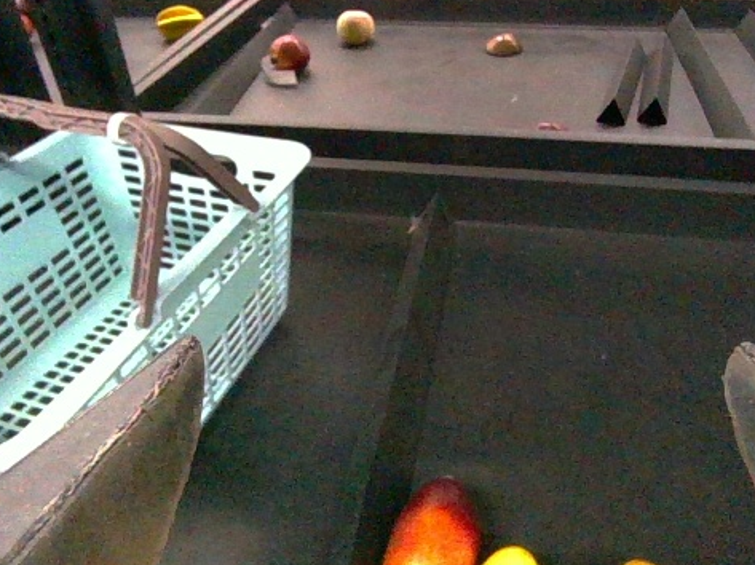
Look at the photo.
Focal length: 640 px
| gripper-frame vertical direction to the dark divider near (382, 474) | down |
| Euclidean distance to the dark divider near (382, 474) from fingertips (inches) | 17.1 |
